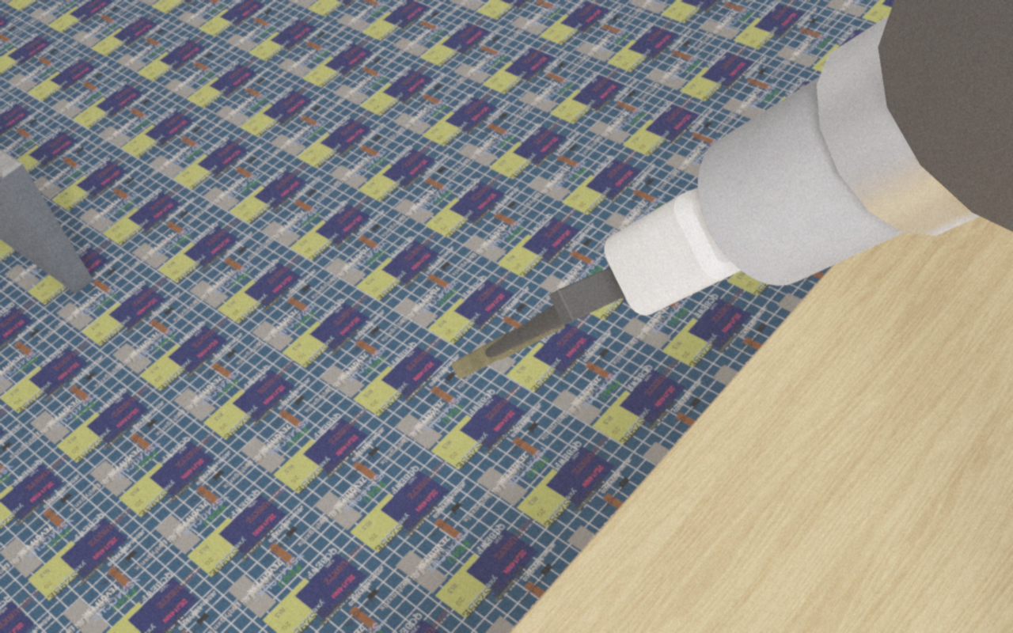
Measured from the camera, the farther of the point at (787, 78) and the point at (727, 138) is the point at (787, 78).
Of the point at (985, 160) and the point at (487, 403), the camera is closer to the point at (985, 160).
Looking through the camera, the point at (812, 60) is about 213 cm away.
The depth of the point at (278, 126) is 226 cm.
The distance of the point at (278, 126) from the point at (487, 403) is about 77 cm.
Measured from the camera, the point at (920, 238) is 98 cm away.
